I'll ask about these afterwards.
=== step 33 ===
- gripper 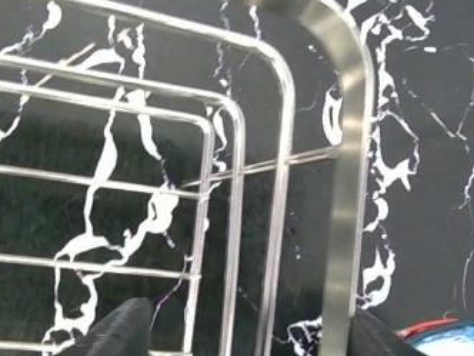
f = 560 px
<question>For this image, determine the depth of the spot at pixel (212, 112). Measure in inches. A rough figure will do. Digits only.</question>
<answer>10</answer>
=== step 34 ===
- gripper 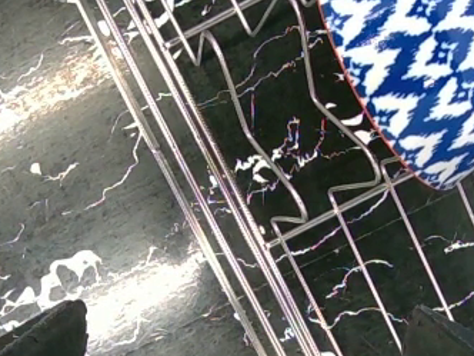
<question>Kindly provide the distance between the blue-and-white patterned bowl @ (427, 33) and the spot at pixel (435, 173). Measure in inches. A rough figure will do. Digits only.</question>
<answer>2</answer>
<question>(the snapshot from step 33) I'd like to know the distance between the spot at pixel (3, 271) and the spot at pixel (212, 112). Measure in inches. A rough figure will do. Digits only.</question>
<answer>4</answer>
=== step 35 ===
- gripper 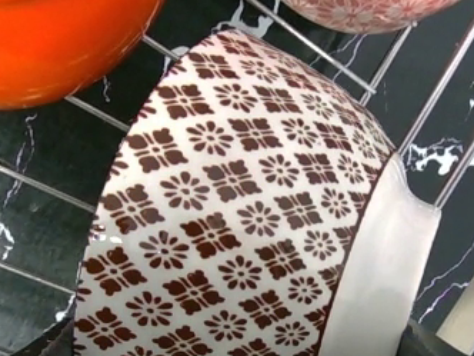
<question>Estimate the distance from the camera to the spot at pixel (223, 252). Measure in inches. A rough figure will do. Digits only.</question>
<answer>4</answer>
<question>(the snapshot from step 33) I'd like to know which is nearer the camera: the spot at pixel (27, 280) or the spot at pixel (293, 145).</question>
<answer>spot at pixel (27, 280)</answer>
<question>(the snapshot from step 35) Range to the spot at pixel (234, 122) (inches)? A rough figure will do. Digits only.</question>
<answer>4</answer>
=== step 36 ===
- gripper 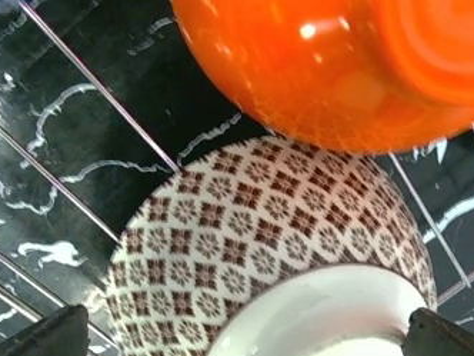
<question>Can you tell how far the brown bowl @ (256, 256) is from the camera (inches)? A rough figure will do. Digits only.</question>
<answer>6</answer>
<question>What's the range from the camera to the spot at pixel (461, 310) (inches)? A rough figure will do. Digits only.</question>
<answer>11</answer>
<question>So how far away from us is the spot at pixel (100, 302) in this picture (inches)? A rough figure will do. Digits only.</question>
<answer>9</answer>
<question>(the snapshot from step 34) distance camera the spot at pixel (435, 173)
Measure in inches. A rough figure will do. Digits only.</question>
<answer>8</answer>
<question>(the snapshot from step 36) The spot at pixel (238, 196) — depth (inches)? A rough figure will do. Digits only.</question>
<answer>6</answer>
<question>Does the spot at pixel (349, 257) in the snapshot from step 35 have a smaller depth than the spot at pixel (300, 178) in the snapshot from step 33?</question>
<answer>yes</answer>
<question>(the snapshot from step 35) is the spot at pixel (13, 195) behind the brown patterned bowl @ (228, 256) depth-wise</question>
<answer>yes</answer>
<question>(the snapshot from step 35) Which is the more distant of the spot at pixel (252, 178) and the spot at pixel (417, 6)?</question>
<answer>spot at pixel (417, 6)</answer>
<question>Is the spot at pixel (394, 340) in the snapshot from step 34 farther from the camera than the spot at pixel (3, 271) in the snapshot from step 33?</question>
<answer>yes</answer>
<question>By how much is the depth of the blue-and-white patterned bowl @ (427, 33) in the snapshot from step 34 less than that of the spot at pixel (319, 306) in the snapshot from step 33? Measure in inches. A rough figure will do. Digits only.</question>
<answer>3</answer>
